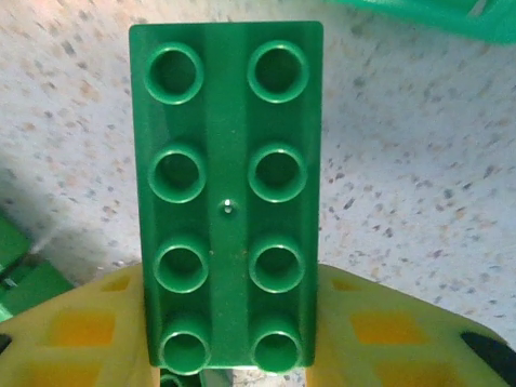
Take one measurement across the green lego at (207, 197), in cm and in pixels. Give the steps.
True size ~ 3.1 cm
Edges: (138, 198), (318, 196)
Size in the image = sqrt((318 - 138)**2 + (198 - 196)**2) = 180 px
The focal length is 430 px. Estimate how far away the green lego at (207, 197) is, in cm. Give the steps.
Depth = focal length * true size / size in the image = 430 * 3.1 / 180 = 7.4 cm
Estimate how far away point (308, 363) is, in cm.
7.7
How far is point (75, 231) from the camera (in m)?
0.158
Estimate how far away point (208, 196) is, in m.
0.074
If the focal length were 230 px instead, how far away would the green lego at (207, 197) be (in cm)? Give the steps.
Depth = focal length * true size / size in the image = 230 * 3.1 / 180 = 4.0 cm
